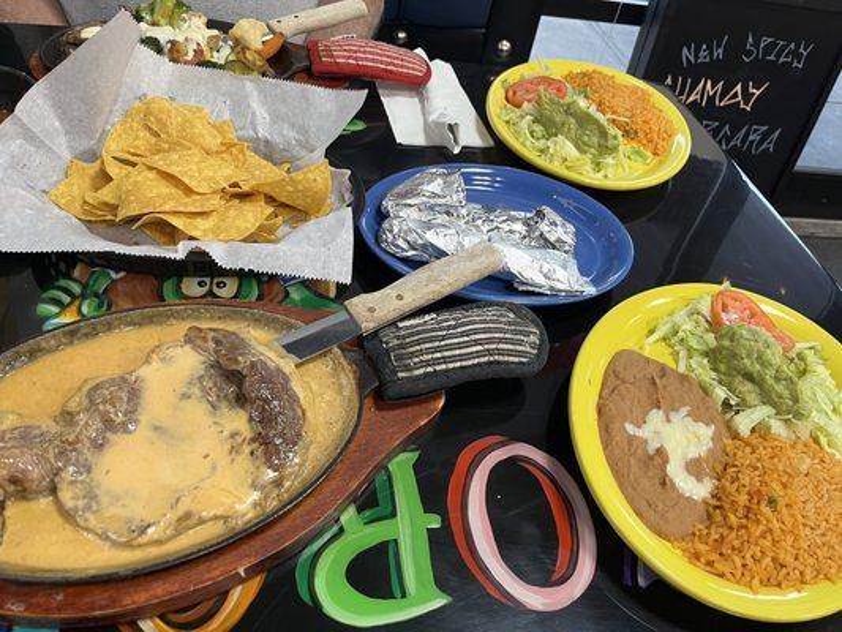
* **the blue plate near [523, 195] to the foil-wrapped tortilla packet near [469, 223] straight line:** 117 millimetres
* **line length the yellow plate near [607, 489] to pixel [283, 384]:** 224 millimetres
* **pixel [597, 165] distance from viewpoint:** 1009 millimetres
